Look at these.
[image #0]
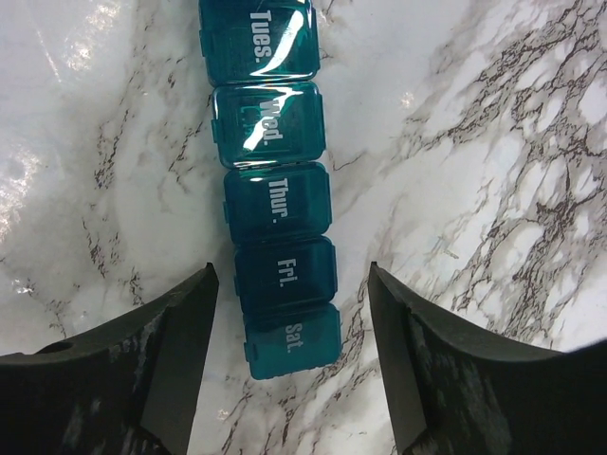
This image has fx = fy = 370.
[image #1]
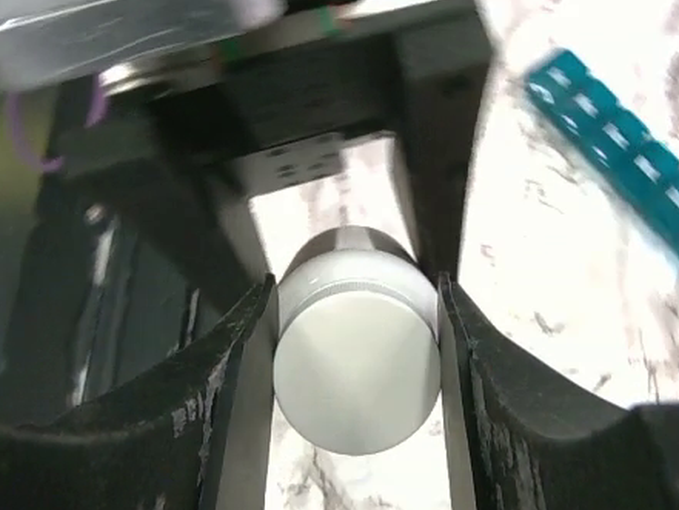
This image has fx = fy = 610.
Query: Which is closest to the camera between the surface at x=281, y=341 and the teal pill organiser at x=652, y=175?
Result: surface at x=281, y=341
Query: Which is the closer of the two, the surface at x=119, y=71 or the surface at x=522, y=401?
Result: surface at x=522, y=401
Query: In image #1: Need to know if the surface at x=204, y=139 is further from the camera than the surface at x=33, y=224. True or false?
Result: false
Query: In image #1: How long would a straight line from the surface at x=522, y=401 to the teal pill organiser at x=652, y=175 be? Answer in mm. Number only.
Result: 351
